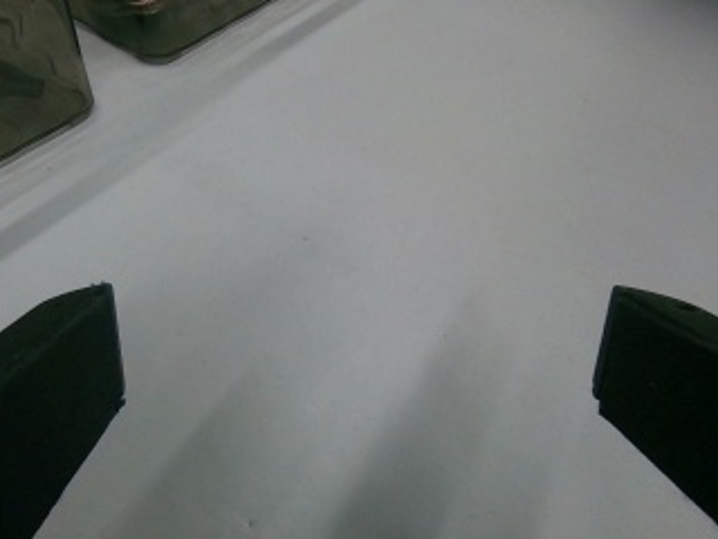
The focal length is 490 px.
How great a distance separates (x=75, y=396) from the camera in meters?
0.07

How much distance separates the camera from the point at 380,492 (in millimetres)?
121

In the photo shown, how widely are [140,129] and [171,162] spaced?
0.070 ft

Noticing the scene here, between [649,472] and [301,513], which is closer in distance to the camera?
[301,513]

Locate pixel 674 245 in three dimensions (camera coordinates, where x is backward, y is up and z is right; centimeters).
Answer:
(-19.5, 0.9, 11.9)

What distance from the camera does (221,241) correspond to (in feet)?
0.51

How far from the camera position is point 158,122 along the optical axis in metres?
0.18

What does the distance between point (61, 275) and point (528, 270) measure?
0.15 m

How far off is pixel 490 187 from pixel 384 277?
0.07 meters

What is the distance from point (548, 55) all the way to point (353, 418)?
22.4 cm

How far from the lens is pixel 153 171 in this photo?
0.16 metres

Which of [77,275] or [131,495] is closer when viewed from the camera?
[131,495]

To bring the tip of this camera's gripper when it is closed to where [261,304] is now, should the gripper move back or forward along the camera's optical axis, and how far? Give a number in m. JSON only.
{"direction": "forward", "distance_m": 0.030}

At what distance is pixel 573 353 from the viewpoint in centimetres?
15.7

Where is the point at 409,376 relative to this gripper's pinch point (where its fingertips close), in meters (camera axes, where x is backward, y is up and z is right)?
(-0.027, -0.023, 0.015)

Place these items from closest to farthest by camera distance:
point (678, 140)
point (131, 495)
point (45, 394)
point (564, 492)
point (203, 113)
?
point (45, 394) < point (131, 495) < point (564, 492) < point (203, 113) < point (678, 140)

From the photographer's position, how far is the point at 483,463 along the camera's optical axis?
131mm

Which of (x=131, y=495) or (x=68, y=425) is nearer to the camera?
(x=68, y=425)

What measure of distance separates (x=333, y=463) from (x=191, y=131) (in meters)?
0.13

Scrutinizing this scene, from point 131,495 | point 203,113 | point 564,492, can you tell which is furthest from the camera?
point 203,113

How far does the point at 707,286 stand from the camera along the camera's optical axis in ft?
0.61

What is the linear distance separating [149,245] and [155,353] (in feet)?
0.12

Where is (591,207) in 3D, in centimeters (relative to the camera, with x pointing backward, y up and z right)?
(-19.9, 2.4, 9.0)

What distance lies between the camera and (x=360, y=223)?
0.17 m

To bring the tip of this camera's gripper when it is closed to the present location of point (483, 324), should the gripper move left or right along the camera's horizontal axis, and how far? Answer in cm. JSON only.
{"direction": "right", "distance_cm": 4.0}

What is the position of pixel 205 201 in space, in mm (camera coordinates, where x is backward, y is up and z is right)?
(-162, 23, -53)

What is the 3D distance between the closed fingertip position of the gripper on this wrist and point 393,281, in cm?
4.7
